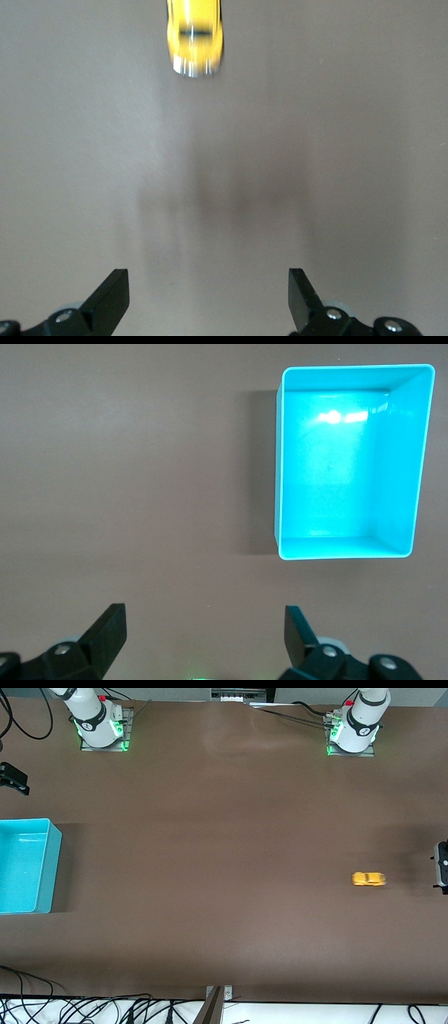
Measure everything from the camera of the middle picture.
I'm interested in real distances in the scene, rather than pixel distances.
Measure how far the spot at pixel [249, 491] and the spot at pixel [64, 613] are from each other.
Answer: about 0.513 metres
Compared with the spot at pixel [129, 625], is the spot at pixel [107, 441] closer to the camera?
Answer: yes
More than 0.25 metres between the camera and the spot at pixel [382, 395]?
Answer: yes
How far from the camera would you say the spot at pixel [243, 444] is?
Answer: about 0.549 metres
How far is the spot at pixel [344, 439] to the spot at pixel [382, 395]?
Answer: about 0.107 metres
How far is the spot at pixel [249, 491] from me, looking through this camera?
Answer: about 0.569 metres
